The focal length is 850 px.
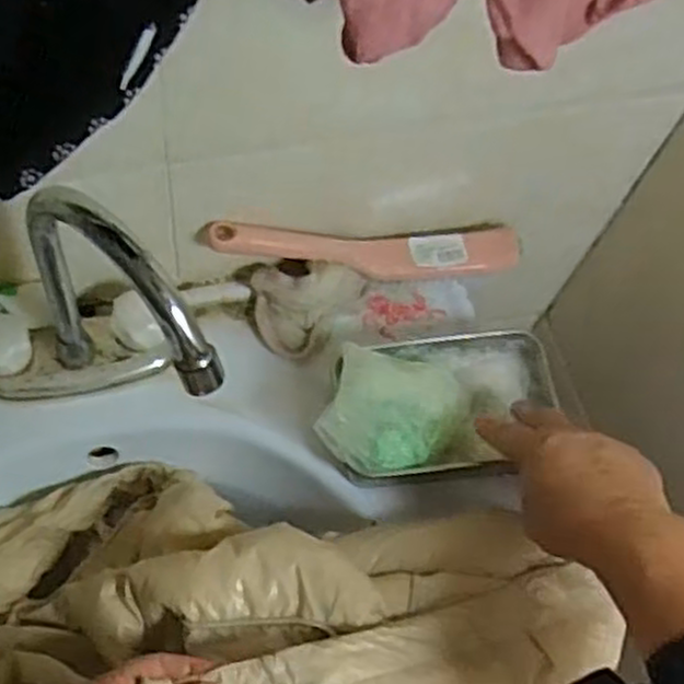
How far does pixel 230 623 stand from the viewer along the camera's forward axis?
48.7 cm

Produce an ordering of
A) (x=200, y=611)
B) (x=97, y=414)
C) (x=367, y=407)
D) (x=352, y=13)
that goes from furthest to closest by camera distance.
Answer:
(x=97, y=414) > (x=367, y=407) > (x=200, y=611) > (x=352, y=13)

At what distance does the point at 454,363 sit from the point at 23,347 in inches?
12.06

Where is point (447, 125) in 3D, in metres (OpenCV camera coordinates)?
(0.067, -0.143, 0.598)

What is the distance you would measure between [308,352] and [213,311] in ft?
0.274

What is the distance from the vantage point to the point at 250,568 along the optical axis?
497mm

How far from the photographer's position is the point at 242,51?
1.605 feet

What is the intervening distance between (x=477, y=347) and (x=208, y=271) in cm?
21.1

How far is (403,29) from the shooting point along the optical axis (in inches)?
12.64

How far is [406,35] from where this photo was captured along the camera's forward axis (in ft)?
1.071

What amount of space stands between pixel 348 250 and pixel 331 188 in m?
0.045

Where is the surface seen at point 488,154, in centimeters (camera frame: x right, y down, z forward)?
(10.0, -13.0, 63.3)

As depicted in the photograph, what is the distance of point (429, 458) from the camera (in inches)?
22.81

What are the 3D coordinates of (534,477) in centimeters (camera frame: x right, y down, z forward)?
(10.6, 7.7, 48.7)

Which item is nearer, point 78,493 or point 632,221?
point 78,493

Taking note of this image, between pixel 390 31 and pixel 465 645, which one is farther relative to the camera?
pixel 465 645

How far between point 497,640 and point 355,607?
0.083 metres

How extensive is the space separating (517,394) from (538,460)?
0.133 m

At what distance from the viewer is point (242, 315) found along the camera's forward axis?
65.5 cm

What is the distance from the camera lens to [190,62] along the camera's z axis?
47.6 centimetres

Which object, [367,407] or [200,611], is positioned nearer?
[200,611]

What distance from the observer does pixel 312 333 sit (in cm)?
63.7

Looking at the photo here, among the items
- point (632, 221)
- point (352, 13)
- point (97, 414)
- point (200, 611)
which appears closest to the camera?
point (352, 13)
